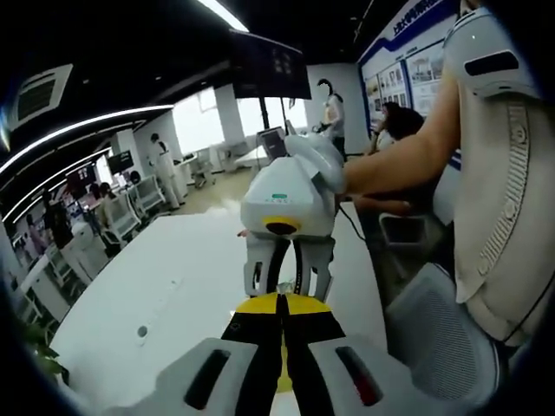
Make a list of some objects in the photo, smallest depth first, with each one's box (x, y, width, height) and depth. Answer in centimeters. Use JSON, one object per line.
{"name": "black hanging monitor", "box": [230, 29, 81, 71], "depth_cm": 65.9}
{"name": "computer monitor", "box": [258, 127, 30, 34], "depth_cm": 92.0}
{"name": "wall poster", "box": [378, 62, 30, 45], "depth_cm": 188.3}
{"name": "white desk", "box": [235, 145, 34, 22], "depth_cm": 224.4}
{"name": "gray mesh chair", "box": [134, 176, 31, 36], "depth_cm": 256.2}
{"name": "wall poster", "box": [365, 75, 17, 52], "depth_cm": 278.4}
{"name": "white desk", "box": [174, 154, 24, 43], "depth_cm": 414.7}
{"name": "gray mesh chair", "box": [189, 148, 26, 41], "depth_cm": 437.4}

